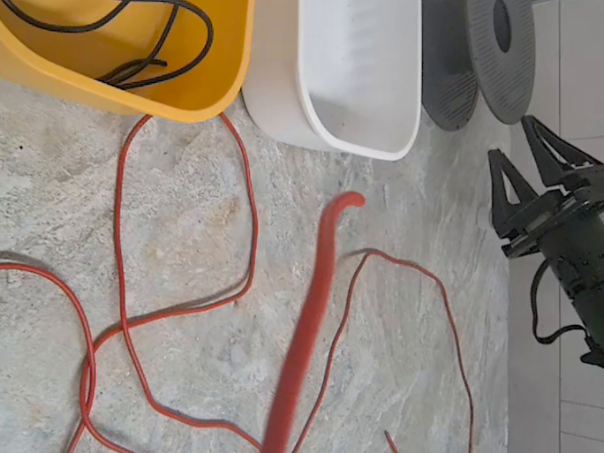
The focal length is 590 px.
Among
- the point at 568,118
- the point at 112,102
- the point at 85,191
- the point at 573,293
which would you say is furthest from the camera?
the point at 568,118

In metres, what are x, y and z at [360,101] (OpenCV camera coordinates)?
(0.047, -0.102, 0.516)

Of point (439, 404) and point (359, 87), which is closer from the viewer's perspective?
point (359, 87)

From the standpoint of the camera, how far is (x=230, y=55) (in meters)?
0.32

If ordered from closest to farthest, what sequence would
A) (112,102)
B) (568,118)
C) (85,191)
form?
(112,102)
(85,191)
(568,118)

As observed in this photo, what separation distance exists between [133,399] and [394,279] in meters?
0.31

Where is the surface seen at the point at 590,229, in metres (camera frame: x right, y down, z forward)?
(0.247, 0.000, 0.549)

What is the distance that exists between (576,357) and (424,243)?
34.5 cm

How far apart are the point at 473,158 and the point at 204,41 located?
49.3cm

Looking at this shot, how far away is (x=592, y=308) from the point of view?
540 millimetres

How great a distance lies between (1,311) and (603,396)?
779mm

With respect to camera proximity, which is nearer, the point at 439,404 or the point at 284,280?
the point at 284,280

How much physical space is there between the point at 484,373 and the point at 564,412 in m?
0.17

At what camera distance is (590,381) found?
0.84 m

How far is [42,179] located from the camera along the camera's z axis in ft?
0.96

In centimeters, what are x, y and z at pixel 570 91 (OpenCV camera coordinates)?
(38.0, -18.5, 88.6)

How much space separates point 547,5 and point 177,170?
0.76 m

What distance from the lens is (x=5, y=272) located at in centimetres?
27.9

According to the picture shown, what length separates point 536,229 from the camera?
0.57 meters

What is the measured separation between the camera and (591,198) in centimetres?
53.9

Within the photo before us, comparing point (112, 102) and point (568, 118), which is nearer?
point (112, 102)

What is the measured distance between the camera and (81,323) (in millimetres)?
314

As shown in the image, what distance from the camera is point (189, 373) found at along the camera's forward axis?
37.8 cm
